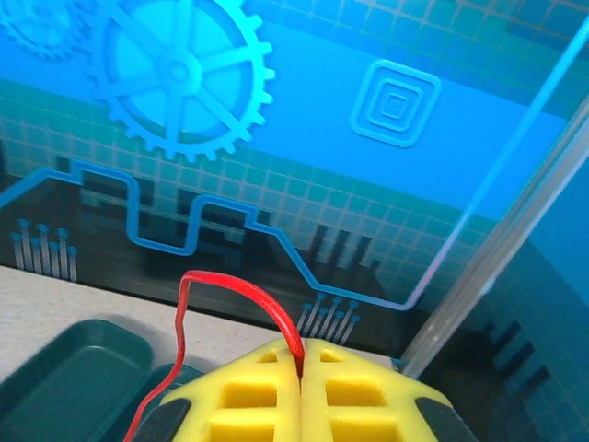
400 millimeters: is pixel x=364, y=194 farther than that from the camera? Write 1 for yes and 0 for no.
1

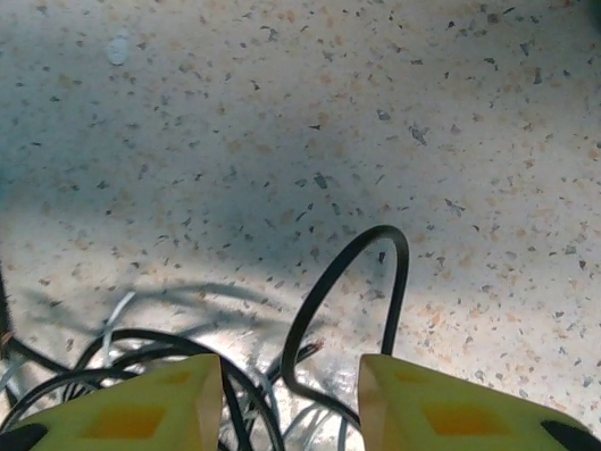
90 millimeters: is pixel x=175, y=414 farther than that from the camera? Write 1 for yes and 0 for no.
0

